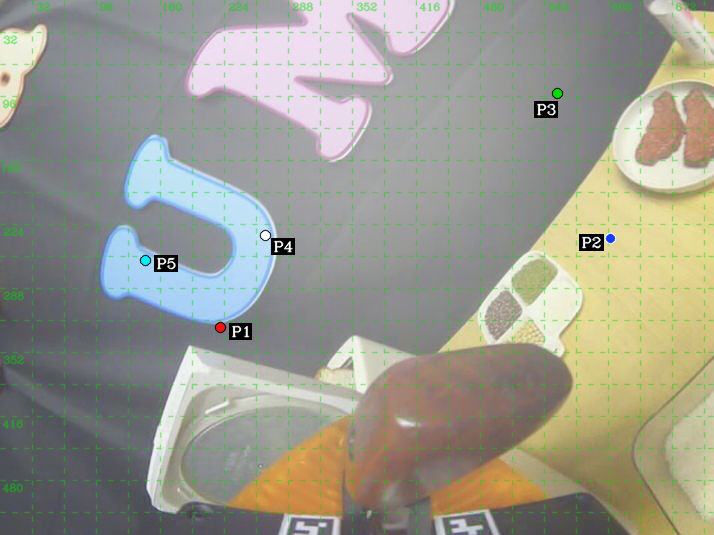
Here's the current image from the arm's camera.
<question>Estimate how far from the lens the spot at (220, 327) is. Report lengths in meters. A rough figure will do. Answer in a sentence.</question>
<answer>The depth of the spot at (220, 327) is 0.64 m.</answer>
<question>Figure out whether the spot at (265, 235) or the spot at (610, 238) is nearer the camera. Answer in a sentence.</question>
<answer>Out of the spot at (610, 238) and the spot at (265, 235), closest to the camera is the spot at (610, 238).</answer>
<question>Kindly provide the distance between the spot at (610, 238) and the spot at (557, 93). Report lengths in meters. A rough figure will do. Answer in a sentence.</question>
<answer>The direct distance between the spot at (610, 238) and the spot at (557, 93) works out to 0.32 m.</answer>
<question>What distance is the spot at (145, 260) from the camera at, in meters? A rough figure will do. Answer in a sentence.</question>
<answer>The camera's distance to the spot at (145, 260) comes out to 0.58 m.</answer>
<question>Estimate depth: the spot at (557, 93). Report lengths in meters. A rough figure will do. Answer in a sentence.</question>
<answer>The camera sees the spot at (557, 93) at a depth of 0.50 m.</answer>
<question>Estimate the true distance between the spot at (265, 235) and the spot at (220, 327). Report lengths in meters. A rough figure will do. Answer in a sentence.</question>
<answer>Between the spot at (265, 235) and the spot at (220, 327), the distance is 0.22 m.</answer>
